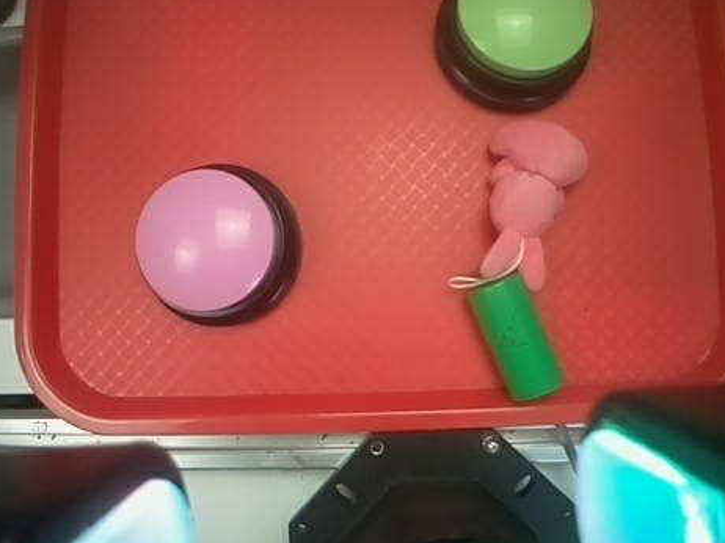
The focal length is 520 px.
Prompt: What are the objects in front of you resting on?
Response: A red plastic tray.

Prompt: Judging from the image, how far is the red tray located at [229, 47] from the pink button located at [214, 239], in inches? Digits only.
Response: 4.7

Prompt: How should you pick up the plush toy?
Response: Grip it gently around its round middle, since it is soft and will squash under your fingers.

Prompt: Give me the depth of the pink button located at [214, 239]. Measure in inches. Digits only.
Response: 10.1

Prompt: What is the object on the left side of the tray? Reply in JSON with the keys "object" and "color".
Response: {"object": "push button", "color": "pinkish purple"}

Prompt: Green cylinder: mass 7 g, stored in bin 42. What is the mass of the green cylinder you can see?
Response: The green cylinder has a mass of 7 g.

